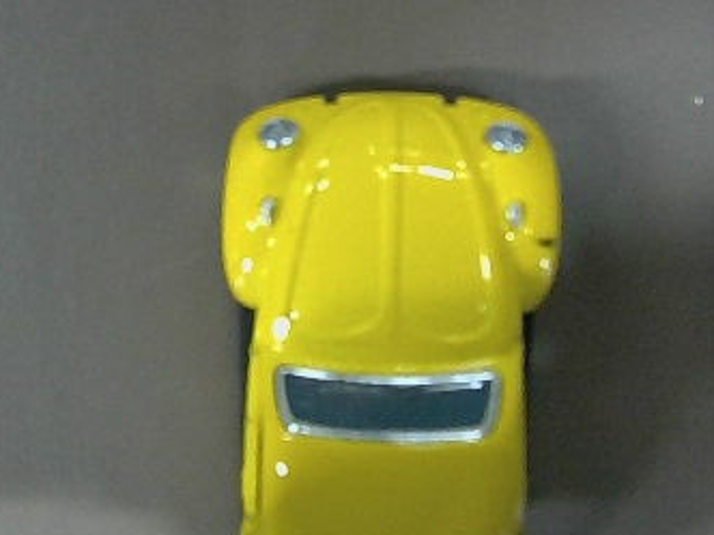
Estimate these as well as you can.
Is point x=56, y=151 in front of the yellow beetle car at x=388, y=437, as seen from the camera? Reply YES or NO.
NO
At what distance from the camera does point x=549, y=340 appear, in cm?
17 cm
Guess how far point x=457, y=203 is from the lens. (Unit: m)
0.14 m
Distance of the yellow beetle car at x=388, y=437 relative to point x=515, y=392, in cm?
2 cm
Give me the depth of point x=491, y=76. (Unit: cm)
15 cm
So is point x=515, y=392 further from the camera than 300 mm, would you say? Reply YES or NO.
NO
